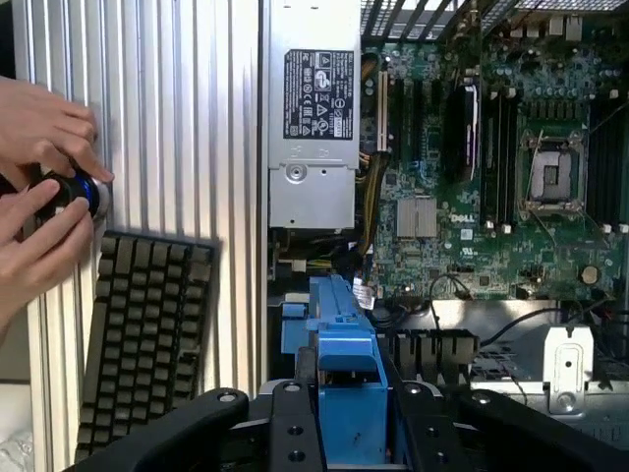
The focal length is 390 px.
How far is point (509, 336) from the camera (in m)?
0.460
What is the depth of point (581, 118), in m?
0.436
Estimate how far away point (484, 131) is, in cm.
43.3
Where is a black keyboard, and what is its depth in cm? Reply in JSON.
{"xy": [146, 334], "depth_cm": 43.0}
